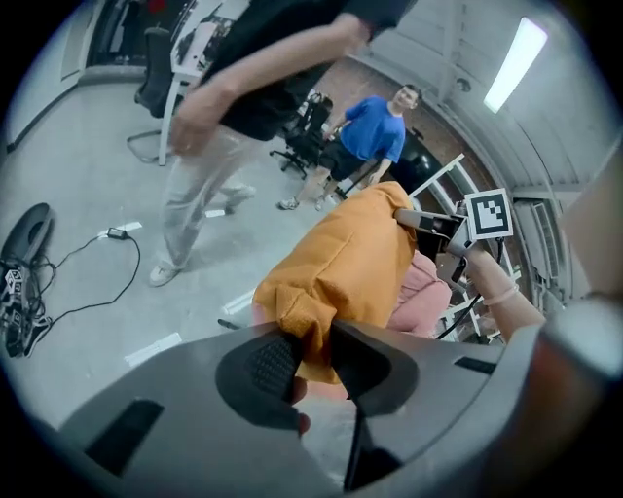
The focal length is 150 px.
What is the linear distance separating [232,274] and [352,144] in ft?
4.647

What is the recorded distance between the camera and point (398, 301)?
25.43 inches

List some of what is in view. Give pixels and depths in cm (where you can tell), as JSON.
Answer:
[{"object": "orange fabric", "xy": [341, 264]}, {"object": "pink seat", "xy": [423, 293], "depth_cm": 61.6}]

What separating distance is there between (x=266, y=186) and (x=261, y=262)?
0.945 m

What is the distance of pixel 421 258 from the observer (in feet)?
2.019

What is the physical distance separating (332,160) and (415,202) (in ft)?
4.952

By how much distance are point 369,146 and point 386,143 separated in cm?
16.2

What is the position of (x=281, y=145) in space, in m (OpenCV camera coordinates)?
(-0.625, -1.977, 2.515)

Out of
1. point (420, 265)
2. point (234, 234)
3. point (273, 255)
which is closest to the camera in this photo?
point (420, 265)

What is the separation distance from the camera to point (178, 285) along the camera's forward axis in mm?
607

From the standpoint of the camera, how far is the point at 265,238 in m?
1.169

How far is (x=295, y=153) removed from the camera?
217.0 centimetres

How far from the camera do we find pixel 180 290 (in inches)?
23.80

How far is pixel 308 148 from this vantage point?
1.930 meters

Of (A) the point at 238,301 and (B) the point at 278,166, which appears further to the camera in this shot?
(B) the point at 278,166

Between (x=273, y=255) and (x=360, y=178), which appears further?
(x=360, y=178)

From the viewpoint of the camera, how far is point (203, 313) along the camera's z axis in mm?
631

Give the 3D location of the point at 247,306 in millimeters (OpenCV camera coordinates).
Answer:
(-398, 366, 807)
